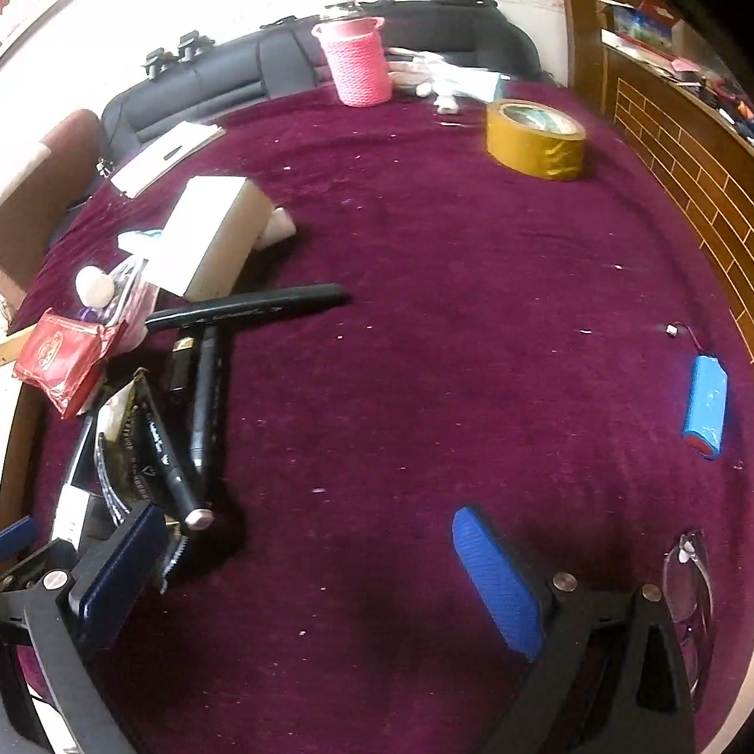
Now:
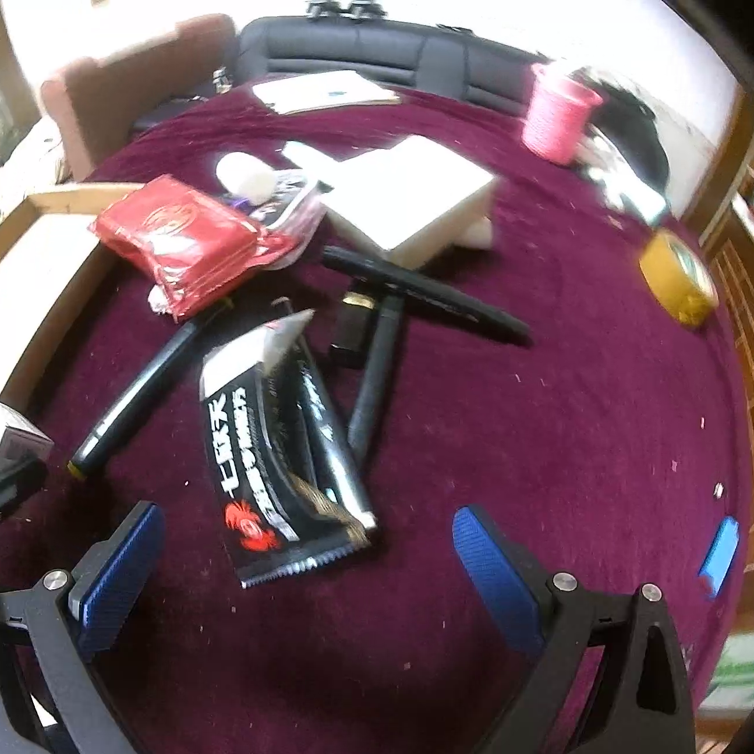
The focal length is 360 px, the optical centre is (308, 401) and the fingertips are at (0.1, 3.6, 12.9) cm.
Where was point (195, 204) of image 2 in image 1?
[60, 329]
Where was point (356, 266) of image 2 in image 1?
[168, 321]
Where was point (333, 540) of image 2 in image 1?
[173, 543]
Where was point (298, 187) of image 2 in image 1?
[130, 273]
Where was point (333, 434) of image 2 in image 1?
[170, 462]
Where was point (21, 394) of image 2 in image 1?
[13, 510]
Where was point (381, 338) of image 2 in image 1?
[204, 367]
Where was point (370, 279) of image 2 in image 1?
[187, 323]
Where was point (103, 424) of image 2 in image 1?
[58, 507]
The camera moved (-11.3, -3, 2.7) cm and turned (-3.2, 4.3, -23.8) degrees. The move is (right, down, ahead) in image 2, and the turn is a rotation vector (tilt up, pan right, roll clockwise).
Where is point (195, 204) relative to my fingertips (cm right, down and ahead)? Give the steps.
Match in image 1: (60, 329)
Lens distortion: too large to triangulate
Estimated depth ≈ 20.8 cm
Right of the camera ≈ -7.7 cm
Down from the camera ≈ -13.4 cm
From the fingertips = (right, down, depth) − fingertips = (-7.7, -13.4, 20.8) − (0.1, 3.6, 12.9) = (-7.8, -17.0, 7.9) cm
Would the fingertips close on that exact spot? no
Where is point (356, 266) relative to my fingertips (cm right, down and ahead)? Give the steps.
Match in image 1: (168, 321)
Lens distortion: small
Without the rotation = (168, 321) rotated by (3.2, -4.3, 23.8) degrees = (185, 239)
Disparity in x = 185 − 356 = -171 px
Pixels from centre = 185 − 308 = -123 px
Depth = (focal length × move right − pixels from centre × move ahead) ÷ disparity = (360 × (-11.3) − (-123) × 2.7) ÷ (-171) = (-4068 − (-332.1)) ÷ (-171) = -3735.9 ÷ (-171) = 21.8 cm
Right of the camera ≈ 3.1 cm
Down from the camera ≈ -8.7 cm
From the fingertips = (right, down, depth) − fingertips = (3.1, -8.7, 21.8) − (0.1, 3.6, 12.9) = (3.0, -12.3, 8.9) cm
Would the fingertips close on that exact spot? no
